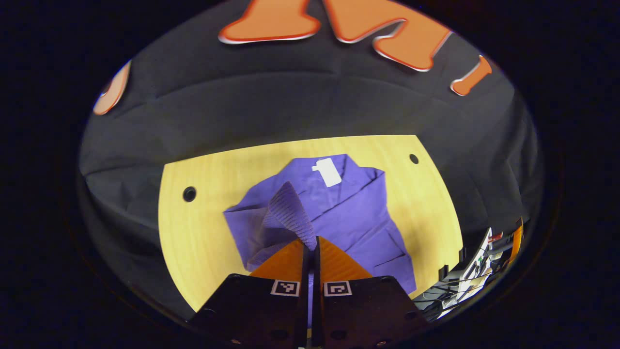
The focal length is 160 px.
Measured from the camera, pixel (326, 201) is 436 millimetres away.
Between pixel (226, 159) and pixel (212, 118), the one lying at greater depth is pixel (226, 159).
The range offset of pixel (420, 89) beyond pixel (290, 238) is 104 millimetres.
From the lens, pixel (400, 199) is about 472 millimetres away.
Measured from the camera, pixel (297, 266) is 88 millimetres away.
